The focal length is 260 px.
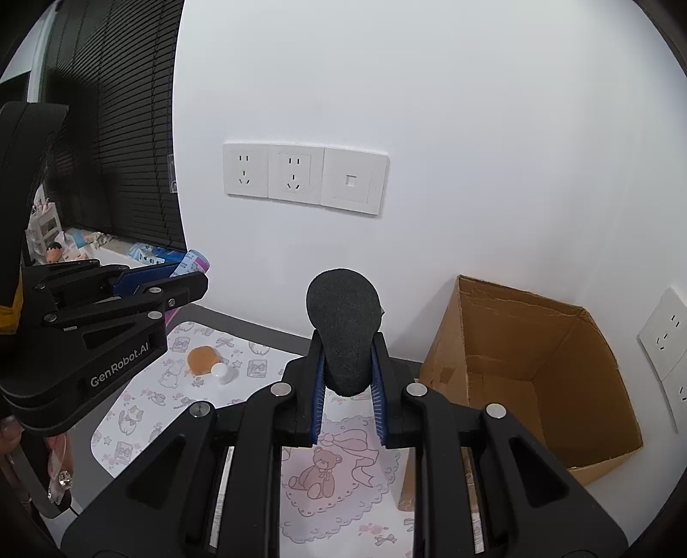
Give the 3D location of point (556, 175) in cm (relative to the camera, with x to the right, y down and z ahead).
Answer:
(29.5, -13.4, 26.5)

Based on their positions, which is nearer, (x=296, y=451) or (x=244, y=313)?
(x=296, y=451)

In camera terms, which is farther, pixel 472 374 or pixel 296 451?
pixel 472 374

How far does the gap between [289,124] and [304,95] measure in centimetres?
4.7

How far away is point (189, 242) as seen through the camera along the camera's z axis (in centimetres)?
47.2

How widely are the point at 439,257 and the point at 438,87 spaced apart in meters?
0.242

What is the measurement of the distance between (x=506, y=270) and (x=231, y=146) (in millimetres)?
468

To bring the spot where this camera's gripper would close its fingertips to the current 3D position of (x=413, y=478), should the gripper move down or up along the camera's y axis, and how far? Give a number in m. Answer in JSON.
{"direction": "down", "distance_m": 0.235}

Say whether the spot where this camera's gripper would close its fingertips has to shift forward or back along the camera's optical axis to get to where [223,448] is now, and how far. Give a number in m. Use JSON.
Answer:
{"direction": "back", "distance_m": 0.071}

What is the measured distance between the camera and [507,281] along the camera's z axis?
14.48 inches

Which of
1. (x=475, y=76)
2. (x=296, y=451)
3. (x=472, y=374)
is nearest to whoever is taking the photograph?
(x=475, y=76)

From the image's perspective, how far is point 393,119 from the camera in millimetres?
290

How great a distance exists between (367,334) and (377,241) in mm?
290

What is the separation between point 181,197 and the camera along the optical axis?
419 millimetres

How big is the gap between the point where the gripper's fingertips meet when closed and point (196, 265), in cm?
10.8

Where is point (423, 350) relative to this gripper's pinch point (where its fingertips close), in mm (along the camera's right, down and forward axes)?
(150, 117, 355)

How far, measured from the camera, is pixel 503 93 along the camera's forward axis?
0.763 feet

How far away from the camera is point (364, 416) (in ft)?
1.289

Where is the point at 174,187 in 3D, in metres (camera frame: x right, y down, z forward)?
(-0.332, -0.162, 0.417)

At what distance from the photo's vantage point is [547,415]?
13.04 inches

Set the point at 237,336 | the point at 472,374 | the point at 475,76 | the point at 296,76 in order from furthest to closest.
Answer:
the point at 237,336 → the point at 472,374 → the point at 296,76 → the point at 475,76

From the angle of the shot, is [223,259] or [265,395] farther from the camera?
[223,259]

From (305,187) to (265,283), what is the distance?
0.682 feet

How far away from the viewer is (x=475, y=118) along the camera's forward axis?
10.33 inches

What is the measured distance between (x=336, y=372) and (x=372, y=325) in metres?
0.025

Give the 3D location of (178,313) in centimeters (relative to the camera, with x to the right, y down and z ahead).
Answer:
(-39.9, 10.0, 53.9)

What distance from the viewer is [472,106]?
10.05 inches
